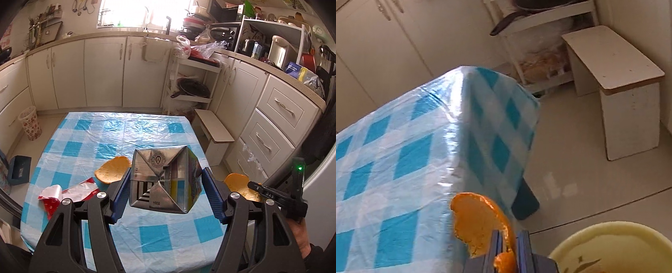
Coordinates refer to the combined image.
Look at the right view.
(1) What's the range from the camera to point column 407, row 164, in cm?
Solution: roughly 28.5 cm
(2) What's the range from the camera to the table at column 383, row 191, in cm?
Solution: roughly 26.9 cm
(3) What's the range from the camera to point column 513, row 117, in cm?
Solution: roughly 53.3 cm
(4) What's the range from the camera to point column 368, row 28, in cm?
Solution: roughly 93.9 cm
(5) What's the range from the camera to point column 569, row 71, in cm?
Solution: roughly 92.9 cm
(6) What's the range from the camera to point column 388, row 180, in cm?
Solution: roughly 27.9 cm
